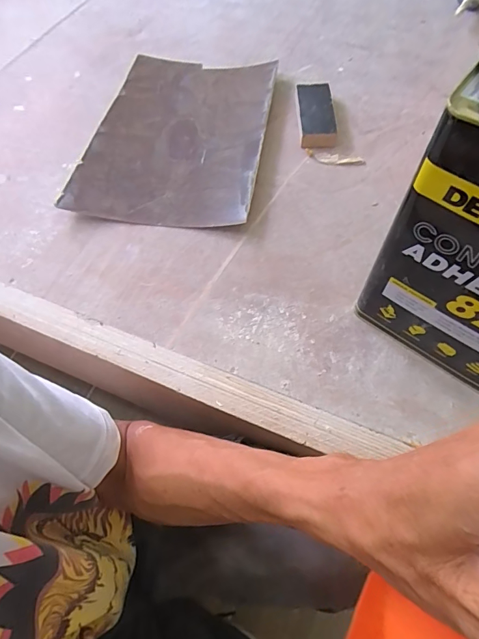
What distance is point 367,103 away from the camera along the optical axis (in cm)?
63.4

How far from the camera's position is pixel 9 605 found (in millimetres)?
205

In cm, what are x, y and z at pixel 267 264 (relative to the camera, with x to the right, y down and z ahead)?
(3.5, -6.8, 47.3)

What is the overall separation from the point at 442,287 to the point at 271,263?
0.210m

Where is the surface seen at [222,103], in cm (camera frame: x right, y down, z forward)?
(-2.7, -35.8, 63.0)

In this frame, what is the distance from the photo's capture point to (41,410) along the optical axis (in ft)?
0.836

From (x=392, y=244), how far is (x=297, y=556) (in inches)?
10.43

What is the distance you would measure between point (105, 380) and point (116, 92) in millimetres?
503

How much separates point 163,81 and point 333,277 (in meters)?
0.480

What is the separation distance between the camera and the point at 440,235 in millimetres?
280

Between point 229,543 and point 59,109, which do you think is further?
point 59,109

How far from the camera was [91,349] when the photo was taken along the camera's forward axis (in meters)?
0.377

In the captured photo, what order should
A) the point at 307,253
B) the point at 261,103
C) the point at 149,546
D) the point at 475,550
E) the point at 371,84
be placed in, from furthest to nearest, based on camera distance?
the point at 371,84, the point at 261,103, the point at 307,253, the point at 149,546, the point at 475,550

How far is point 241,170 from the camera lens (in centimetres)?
53.5

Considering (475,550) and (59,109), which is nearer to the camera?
(475,550)

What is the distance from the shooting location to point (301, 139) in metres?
0.568

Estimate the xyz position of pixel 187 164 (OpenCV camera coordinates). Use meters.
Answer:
(-0.077, -0.228, 0.563)

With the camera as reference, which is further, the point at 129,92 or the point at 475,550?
the point at 129,92

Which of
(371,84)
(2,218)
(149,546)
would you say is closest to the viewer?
(149,546)

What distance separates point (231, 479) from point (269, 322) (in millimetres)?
221

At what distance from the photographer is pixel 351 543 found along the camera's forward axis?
0.164 metres

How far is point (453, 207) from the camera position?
257 mm

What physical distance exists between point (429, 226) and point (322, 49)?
24.57 inches
